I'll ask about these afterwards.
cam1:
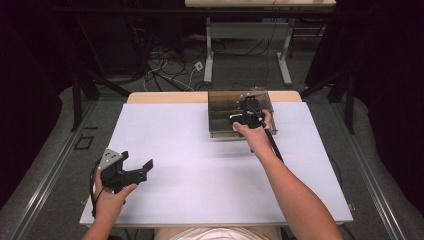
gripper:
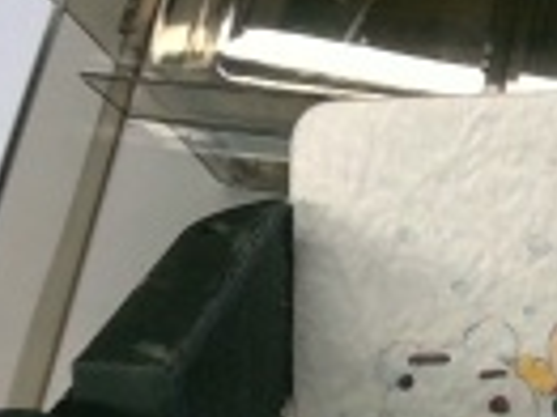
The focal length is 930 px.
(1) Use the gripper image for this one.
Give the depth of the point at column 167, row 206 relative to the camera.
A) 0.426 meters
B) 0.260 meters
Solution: B) 0.260 meters
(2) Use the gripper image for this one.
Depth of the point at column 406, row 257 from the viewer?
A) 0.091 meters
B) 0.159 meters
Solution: A) 0.091 meters
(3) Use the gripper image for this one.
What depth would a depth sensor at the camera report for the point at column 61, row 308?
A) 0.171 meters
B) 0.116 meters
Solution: A) 0.171 meters
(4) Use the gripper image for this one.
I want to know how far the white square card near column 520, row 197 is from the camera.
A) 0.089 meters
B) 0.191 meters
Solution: A) 0.089 meters
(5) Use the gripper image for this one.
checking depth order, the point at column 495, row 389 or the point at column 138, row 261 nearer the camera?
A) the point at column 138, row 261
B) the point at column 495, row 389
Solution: B) the point at column 495, row 389
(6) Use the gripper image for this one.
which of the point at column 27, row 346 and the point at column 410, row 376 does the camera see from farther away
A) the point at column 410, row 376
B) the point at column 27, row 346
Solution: B) the point at column 27, row 346
